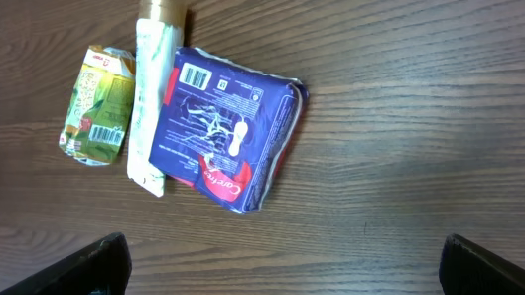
The packet @ (x=101, y=101), length end to end in cm?
14.2 cm.
Quick check: width of the packet @ (x=101, y=101) in cm?
6.7 cm.
